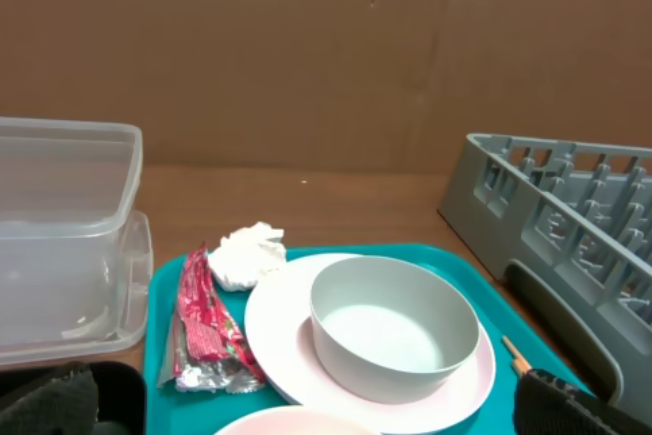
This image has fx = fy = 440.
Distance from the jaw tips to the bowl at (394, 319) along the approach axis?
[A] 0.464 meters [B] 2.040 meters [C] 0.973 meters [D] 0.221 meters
D

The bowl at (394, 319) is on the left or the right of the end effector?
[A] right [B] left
A

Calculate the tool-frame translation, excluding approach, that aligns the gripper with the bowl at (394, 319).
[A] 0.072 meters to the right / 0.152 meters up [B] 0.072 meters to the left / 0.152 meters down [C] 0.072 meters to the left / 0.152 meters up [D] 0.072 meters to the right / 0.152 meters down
D

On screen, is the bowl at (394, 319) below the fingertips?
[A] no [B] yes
A

